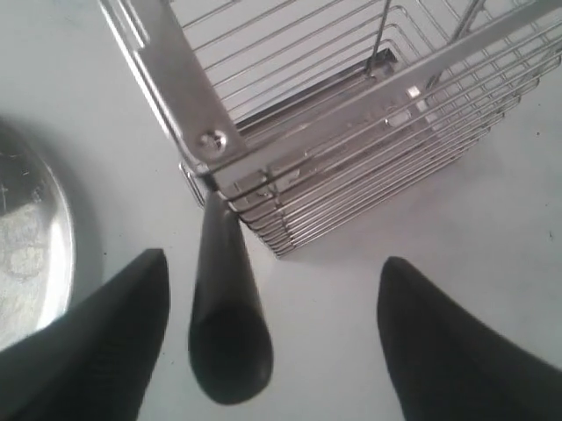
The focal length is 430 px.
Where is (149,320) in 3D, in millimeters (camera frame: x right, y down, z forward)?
(-30, 30, 101)

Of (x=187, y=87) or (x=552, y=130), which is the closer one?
(x=187, y=87)

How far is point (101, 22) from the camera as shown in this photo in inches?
14.82

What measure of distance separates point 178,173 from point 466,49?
0.771ft

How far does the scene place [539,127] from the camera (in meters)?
0.31

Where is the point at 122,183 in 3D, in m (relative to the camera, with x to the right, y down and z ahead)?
(-0.118, -0.007, 0.326)

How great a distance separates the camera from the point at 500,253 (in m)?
0.28

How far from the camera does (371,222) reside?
0.977 ft

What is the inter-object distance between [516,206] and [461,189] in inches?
1.44

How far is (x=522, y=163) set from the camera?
302mm

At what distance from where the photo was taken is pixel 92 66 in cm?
36.3

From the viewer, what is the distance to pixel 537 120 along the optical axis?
1.021 feet

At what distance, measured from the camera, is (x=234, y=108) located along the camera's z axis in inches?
13.23

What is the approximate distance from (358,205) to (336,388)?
11.6cm

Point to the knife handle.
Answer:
[224, 299]

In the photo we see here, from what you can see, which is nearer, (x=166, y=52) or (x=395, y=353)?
(x=395, y=353)

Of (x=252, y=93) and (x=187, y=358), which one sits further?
(x=252, y=93)

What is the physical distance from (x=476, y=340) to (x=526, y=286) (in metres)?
0.23
